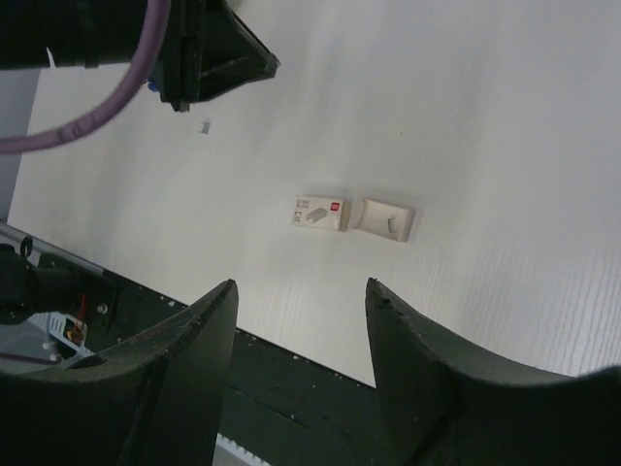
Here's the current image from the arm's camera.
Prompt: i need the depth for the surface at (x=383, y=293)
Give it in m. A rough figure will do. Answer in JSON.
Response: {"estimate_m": 0.12}

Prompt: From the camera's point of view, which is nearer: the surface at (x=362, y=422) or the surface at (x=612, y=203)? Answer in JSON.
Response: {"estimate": "surface at (x=612, y=203)"}

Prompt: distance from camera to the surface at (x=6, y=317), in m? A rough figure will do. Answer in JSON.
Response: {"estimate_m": 0.46}

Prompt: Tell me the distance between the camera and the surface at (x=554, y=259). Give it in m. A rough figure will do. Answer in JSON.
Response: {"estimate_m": 0.29}

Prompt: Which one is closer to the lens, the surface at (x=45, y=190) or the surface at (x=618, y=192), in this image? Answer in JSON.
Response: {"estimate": "surface at (x=618, y=192)"}

